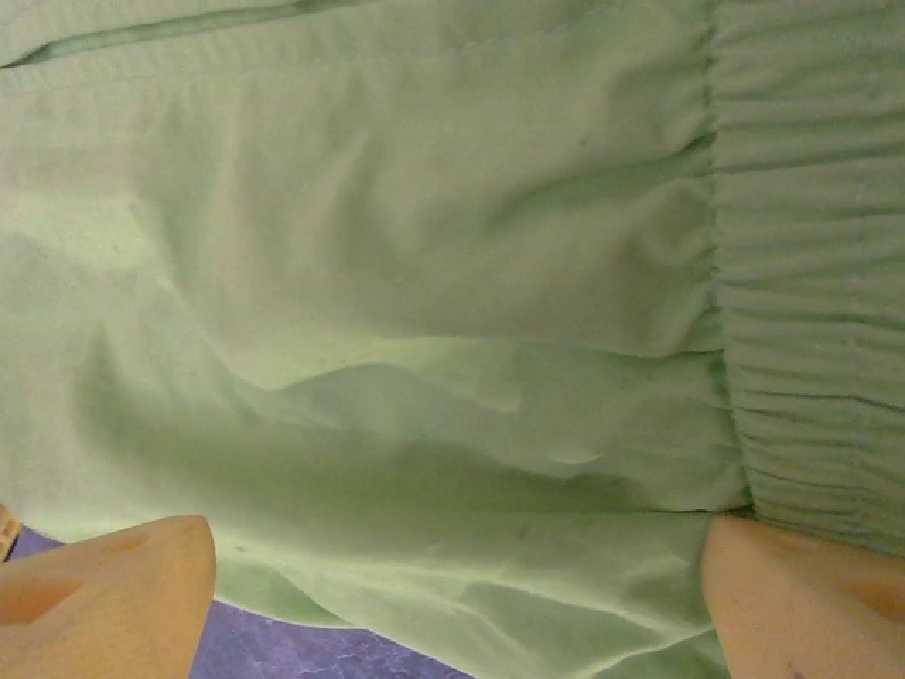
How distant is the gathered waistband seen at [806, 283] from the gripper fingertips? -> About 2.6 inches.
